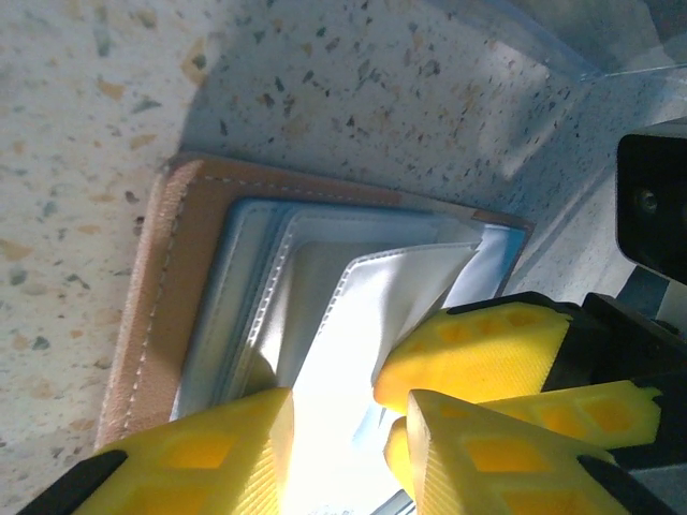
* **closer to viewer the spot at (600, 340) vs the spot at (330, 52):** the spot at (330, 52)
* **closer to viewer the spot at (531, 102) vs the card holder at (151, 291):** the card holder at (151, 291)
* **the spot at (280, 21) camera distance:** 6.3 cm
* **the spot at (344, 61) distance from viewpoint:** 7.4 cm
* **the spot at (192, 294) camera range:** 7.1 cm
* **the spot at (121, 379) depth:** 7.2 cm
